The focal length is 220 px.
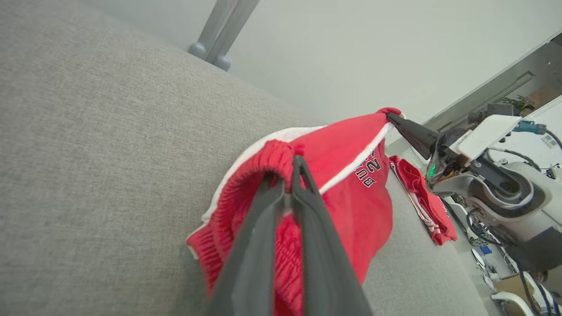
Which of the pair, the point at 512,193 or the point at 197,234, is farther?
the point at 512,193

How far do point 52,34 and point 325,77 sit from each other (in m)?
0.642

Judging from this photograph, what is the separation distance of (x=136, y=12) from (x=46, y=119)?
0.466 meters

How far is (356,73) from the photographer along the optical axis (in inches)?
27.79

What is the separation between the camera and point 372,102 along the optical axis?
83.9 centimetres

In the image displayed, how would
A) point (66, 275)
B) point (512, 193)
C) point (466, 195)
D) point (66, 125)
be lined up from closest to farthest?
point (66, 275) < point (66, 125) < point (512, 193) < point (466, 195)

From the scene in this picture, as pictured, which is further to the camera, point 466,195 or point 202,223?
point 466,195

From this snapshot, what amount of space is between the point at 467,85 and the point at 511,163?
92.3 cm

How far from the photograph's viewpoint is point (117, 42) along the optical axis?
18.7cm

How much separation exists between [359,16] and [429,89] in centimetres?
49.8

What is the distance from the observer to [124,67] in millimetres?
175

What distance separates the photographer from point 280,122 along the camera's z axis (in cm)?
28.4

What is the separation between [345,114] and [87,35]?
80.0cm

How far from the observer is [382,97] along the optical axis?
82.7 centimetres

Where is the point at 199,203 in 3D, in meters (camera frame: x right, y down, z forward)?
(-0.057, 0.037, 0.145)

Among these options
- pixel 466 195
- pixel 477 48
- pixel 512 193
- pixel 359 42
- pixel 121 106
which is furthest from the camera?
pixel 477 48

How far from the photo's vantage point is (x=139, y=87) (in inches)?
6.78

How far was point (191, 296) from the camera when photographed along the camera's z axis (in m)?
0.112

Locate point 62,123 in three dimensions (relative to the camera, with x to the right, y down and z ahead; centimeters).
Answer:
(-13.1, -1.5, 12.0)

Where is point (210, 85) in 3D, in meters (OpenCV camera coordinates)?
(-0.081, -0.072, 0.239)

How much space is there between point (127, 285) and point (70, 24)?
0.687 feet

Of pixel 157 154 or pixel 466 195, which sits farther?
pixel 466 195

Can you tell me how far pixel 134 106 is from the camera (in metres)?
0.158
